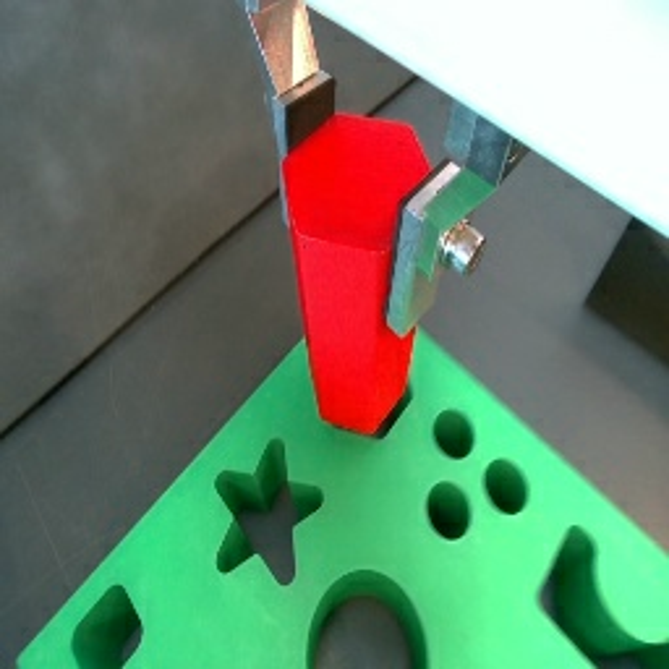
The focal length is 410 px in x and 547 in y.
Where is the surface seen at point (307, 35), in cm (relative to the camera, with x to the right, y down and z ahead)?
(-0.6, -7.5, 13.5)

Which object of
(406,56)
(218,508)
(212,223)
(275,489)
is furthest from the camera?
(212,223)

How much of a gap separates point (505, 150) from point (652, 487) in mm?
243

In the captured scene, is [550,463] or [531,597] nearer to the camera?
[531,597]

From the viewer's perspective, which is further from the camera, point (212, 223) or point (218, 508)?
point (212, 223)

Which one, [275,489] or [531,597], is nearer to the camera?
[531,597]

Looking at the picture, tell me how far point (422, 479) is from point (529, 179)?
10.89 inches

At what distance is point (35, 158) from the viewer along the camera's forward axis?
0.913 feet

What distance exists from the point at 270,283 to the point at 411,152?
0.702ft

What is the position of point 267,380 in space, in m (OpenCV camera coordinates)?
(-0.034, 0.019, 0.237)

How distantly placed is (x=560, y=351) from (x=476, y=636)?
0.598ft

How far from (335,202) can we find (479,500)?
0.459ft

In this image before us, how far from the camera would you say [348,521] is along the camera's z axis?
20.1 centimetres

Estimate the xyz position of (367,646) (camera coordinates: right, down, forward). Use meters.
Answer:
(0.021, 0.122, 0.214)

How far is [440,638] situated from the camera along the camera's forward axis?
6.95 inches

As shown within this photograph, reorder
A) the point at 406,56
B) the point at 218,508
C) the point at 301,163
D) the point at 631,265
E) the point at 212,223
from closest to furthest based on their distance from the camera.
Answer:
the point at 406,56, the point at 301,163, the point at 218,508, the point at 631,265, the point at 212,223

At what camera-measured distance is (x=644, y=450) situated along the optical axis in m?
0.260

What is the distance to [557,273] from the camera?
32.8 cm

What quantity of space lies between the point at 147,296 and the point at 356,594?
23.0 centimetres

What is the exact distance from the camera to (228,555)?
20.9 cm

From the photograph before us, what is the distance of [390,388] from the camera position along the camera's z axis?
6.86 inches

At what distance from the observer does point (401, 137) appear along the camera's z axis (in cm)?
13.9

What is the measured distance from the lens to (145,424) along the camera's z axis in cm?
28.3
